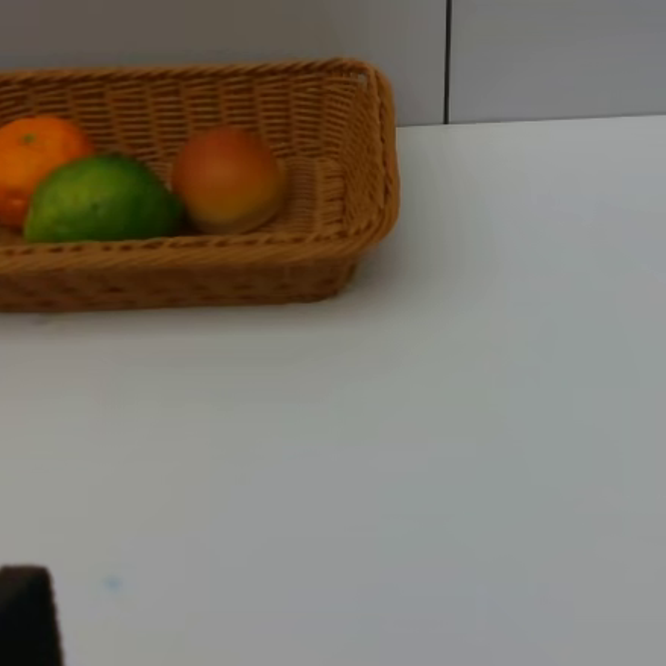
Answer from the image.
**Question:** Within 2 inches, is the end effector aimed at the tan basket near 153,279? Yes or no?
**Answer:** No.

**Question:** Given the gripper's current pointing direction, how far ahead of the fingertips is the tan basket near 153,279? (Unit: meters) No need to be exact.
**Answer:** 0.37

